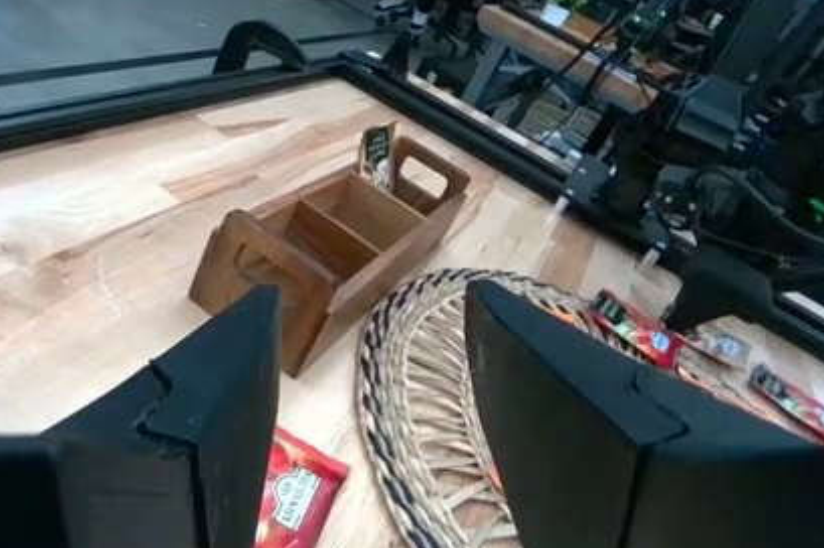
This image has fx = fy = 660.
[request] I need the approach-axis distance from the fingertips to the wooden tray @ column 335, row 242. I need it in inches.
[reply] 11.4 in
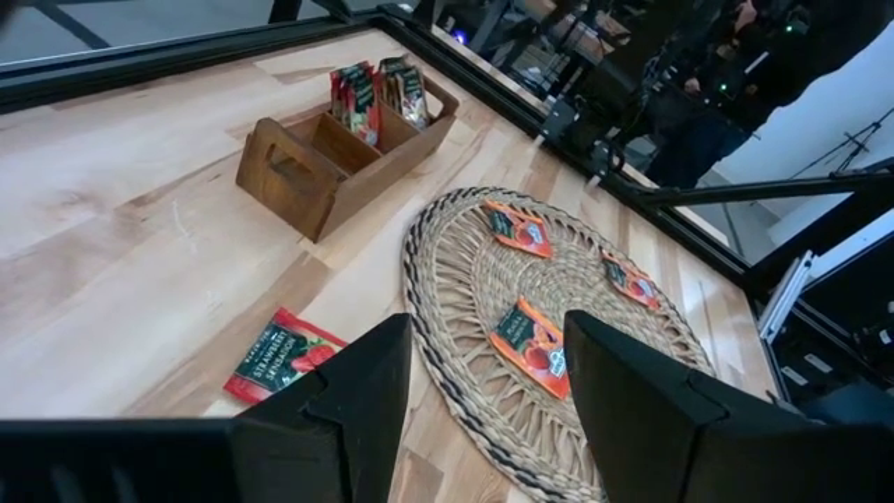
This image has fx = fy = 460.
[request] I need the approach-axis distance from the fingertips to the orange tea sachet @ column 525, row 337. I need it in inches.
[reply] 9.4 in
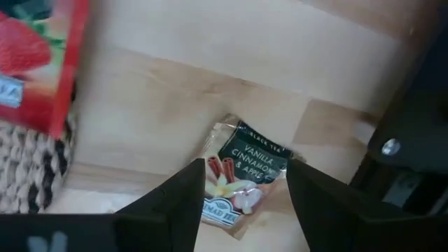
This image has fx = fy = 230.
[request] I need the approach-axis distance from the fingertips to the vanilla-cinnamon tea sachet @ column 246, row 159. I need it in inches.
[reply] 0.8 in
